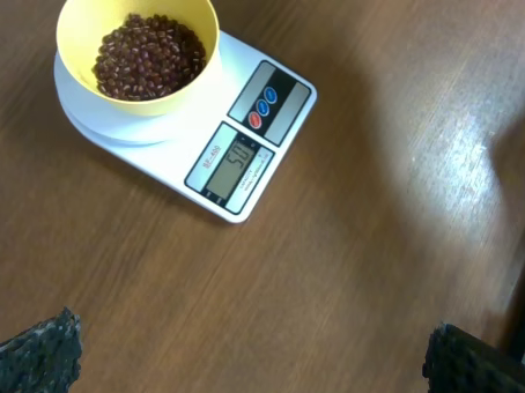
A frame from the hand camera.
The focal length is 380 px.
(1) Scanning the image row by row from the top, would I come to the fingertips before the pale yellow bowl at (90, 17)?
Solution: No.
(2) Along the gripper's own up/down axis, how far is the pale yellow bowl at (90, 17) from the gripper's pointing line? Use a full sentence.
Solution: For the arm to point straight at the pale yellow bowl, its up/down shift in the gripper's own frame is 7.8cm up.
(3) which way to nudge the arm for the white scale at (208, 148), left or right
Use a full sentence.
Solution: Horizontally, the white scale is offset from the gripper to the left.
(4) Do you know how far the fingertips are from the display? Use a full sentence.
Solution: The display sits 24.8cm from the gripper's fingertips.
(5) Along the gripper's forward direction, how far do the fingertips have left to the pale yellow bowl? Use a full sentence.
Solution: The remaining forward travel before the fingers are even with the pale yellow bowl is 26.5cm.
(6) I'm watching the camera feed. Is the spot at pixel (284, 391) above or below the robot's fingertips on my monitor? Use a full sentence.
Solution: In the camera image, the spot at pixel (284, 391) is below the robot's fingertips.
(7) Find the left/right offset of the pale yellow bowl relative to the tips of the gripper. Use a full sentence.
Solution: In the left-right direction, the pale yellow bowl is displaced from the claw by 13.6cm left.
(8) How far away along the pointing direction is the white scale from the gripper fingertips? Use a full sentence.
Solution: The along-axis distance from the fingertips to the white scale works out to 24.8cm.
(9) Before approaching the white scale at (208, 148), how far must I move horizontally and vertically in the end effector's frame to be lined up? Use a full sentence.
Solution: To center the white scale at (208, 148) on the tool axis, the gripper moves 4.4cm left and 2.5cm down.
